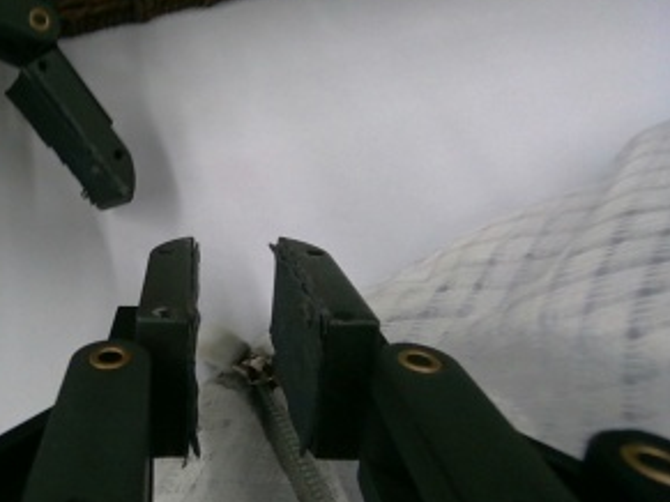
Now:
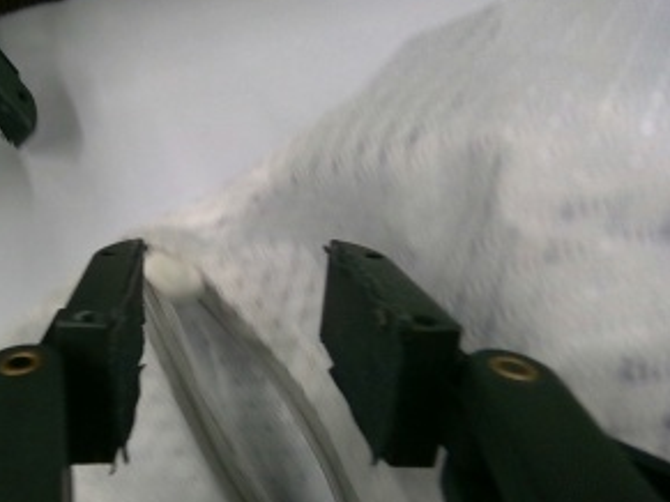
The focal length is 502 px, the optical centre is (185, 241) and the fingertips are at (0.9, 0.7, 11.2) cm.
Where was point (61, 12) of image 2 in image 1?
[146, 36]
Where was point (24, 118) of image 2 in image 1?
[119, 183]
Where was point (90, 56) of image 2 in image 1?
[184, 94]
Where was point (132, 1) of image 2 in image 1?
[231, 27]
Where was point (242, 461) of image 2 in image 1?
out of view
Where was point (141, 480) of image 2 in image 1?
out of view
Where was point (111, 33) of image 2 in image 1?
[207, 64]
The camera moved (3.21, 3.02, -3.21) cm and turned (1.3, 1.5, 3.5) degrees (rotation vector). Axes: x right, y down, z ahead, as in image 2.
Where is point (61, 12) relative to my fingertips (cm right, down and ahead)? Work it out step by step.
Same point in image 1: (146, 36)
Lens distortion: small
Without the rotation = (146, 36) rotated by (-1.3, -1.5, -3.5) degrees = (121, 52)
Disparity in x = 121 − 61 = 60 px
Pixels from centre = 121 − 185 = -64 px
Depth = (focal length × move right − pixels from centre × move ahead) ÷ disparity = (502 × 3.21 − (-64) × (-3.21)) ÷ 60 = (1611.42 − 205.44) ÷ 60 = 1405.98 ÷ 60 = 23.4 cm
Right of the camera = (x − centre x) × depth ÷ focal length = (61 − 185) × 23.4 ÷ 502 = -5.8 cm
Down from the camera = (y − centre y) × depth ÷ focal length = (12 − 241) × 23.4 ÷ 502 = -10.7 cm
From the fingertips = (right, down, depth) − fingertips = (-5.8, -10.7, 23.4) − (0.9, 0.7, 11.2) = (-6.7, -11.4, 12.2) cm
Would closing now pinch that exact spot? no
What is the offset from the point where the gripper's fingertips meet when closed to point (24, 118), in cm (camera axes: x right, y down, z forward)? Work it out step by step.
Same point in image 1: (119, 183)
Lens distortion: small
Without the rotation = (119, 183) rotated by (-1.3, -1.5, -3.5) degrees = (103, 199)
Disparity in y = 199 − 118 = 81 px
Pixels from centre = 199 − 241 = -42 px
Depth = (focal length × move down − pixels from centre × move ahead) ÷ disparity = (502 × 3.02 − (-42) × (-3.21)) ÷ 81 = (1516.04 − 134.82) ÷ 81 = 1381.22 ÷ 81 = 17.1 cm
Right of the camera = (x − centre x) × depth ÷ focal length = (24 − 185) × 17.1 ÷ 502 = -5.5 cm
Down from the camera = (y − centre y) × depth ÷ focal length = (118 − 241) × 17.1 ÷ 502 = -4.2 cm
From the fingertips = (right, down, depth) − fingertips = (-5.5, -4.2, 17.1) − (0.9, 0.7, 11.2) = (-6.4, -4.9, 5.9) cm
Would closing now pinch that exact spot? no
